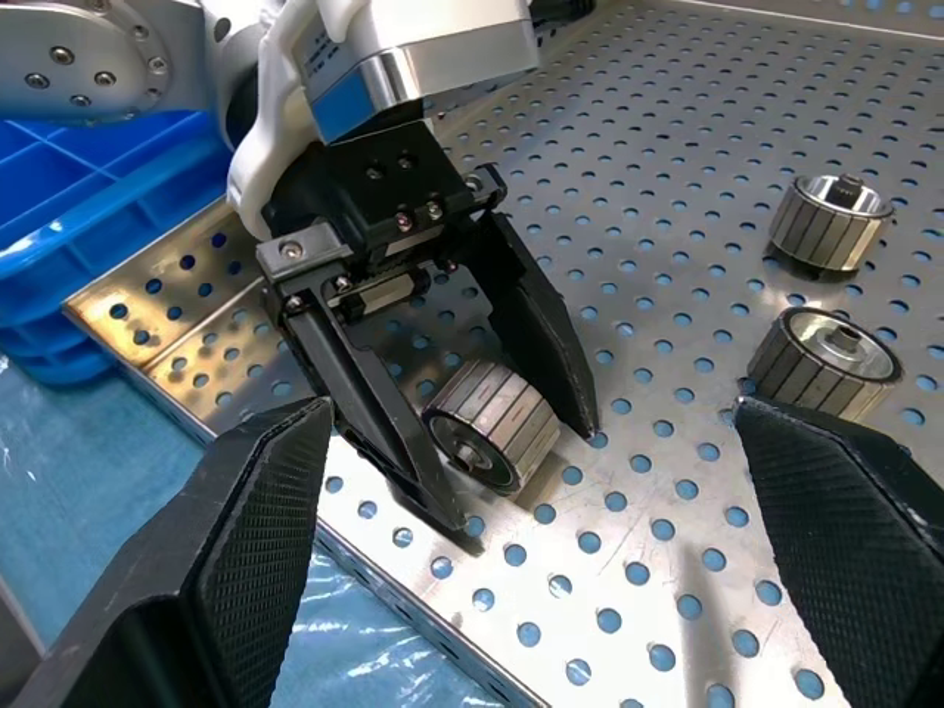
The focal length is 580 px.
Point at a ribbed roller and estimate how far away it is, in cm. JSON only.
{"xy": [490, 419], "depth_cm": 14.9}
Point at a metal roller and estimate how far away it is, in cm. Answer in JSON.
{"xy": [817, 362], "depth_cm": 16.2}
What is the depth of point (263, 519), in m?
0.072
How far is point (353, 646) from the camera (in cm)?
14.8
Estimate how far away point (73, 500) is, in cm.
18.2
